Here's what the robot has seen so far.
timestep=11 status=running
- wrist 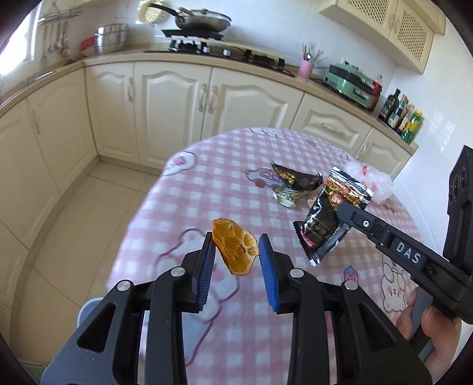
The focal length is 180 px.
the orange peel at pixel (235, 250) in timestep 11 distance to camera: 11.5 cm
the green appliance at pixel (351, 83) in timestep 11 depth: 68.5 cm
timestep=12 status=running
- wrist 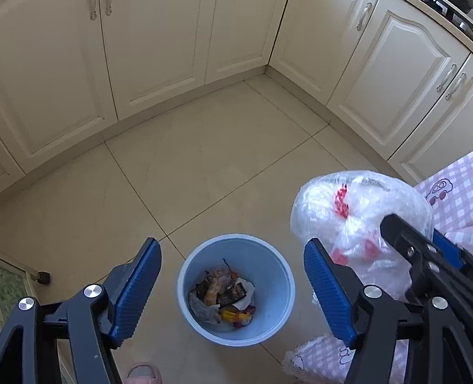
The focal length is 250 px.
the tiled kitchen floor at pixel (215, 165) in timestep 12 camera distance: 96.0 cm
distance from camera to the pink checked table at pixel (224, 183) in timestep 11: 23.7 cm
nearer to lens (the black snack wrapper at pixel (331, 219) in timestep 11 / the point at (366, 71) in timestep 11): The black snack wrapper at pixel (331, 219) in timestep 11
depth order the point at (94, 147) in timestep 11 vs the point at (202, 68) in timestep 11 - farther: The point at (94, 147) in timestep 11
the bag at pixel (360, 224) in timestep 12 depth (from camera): 15.9 cm
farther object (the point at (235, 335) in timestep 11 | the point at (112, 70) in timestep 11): The point at (112, 70) in timestep 11
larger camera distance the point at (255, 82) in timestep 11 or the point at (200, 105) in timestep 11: The point at (200, 105) in timestep 11
